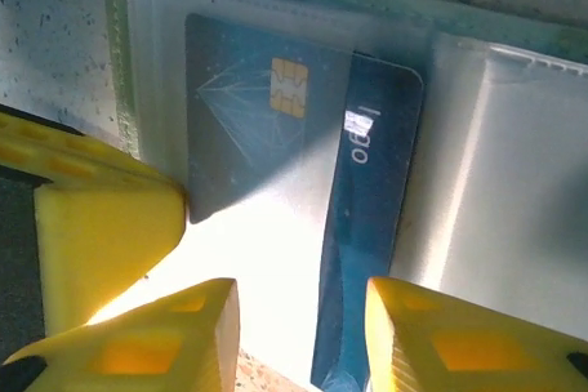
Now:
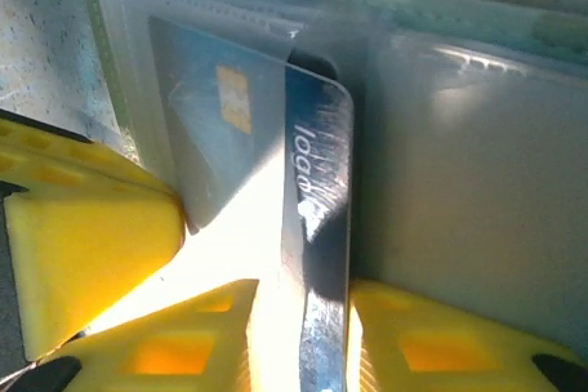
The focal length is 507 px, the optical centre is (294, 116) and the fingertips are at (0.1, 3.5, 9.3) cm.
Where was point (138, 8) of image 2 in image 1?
[174, 5]
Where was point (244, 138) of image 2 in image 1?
[294, 123]
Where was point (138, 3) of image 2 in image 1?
[175, 0]
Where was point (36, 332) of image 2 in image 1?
[58, 319]
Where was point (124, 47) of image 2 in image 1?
[147, 42]
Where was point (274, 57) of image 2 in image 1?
[342, 50]
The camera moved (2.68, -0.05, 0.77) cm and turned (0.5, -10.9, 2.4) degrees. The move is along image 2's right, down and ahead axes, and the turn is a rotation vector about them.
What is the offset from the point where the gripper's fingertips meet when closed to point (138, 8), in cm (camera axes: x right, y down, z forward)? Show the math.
Same point in image 1: (174, 5)
Lens distortion: small
Without the rotation = (174, 5) rotated by (-0.5, 10.9, -2.4) degrees = (268, 16)
Disparity in x = 268 - 138 = 130 px
Pixels from centre = 268 - 294 = -26 px
Depth = (focal length * move right - pixels from centre * move ahead) / disparity = (507 * 2.68 - (-26) * 0.77) / 130 = (1358.76 - (-20.02)) / 130 = 1378.78 / 130 = 10.6 cm
Right of the camera = (x - centre x) * depth / focal length = (138 - 294) * 10.6 / 507 = -3.3 cm
Down from the camera = (y - centre y) * depth / focal length = (8 - 116) * 10.6 / 507 = -2.3 cm
Offset = (right, down, depth) - fingertips = (-3.3, -2.3, 10.6) - (0.1, 3.5, 9.3) = (-3.4, -5.8, 1.3) cm
Between the fingers? no
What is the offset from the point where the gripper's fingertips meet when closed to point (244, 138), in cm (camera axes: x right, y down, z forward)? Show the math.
Same point in image 1: (294, 123)
Lens distortion: small
Without the rotation = (294, 123) rotated by (-0.5, 10.9, -2.4) degrees = (392, 126)
Disparity in x = 392 - 244 = 148 px
Pixels from centre = 392 - 294 = 98 px
Depth = (focal length * move right - pixels from centre * move ahead) / disparity = (507 * 2.68 - 98 * 0.77) / 148 = (1358.76 - 75.46) / 148 = 1283.3 / 148 = 8.7 cm
Right of the camera = (x - centre x) * depth / focal length = (244 - 294) * 8.7 / 507 = -0.9 cm
Down from the camera = (y - centre y) * depth / focal length = (138 - 116) * 8.7 / 507 = 0.4 cm
Offset = (right, down, depth) - fingertips = (-0.9, 0.4, 8.7) - (0.1, 3.5, 9.3) = (-1.0, -3.1, -0.6) cm
Between the fingers? no
